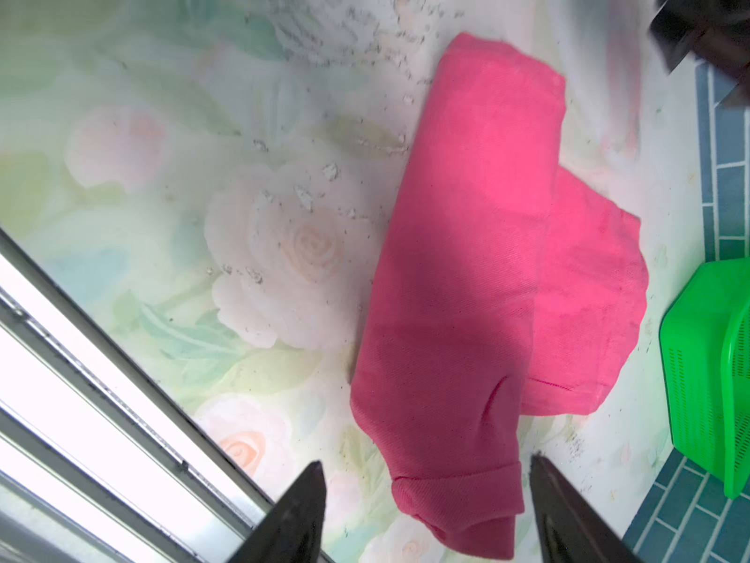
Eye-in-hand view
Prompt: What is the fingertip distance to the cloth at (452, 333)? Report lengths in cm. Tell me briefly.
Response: Around 11.4 cm, I'd say.

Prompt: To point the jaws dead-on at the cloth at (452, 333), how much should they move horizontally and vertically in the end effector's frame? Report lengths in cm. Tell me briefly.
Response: You'd move 2.1 cm right and 2.8 cm down.

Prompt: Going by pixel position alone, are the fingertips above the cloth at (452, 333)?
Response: No.

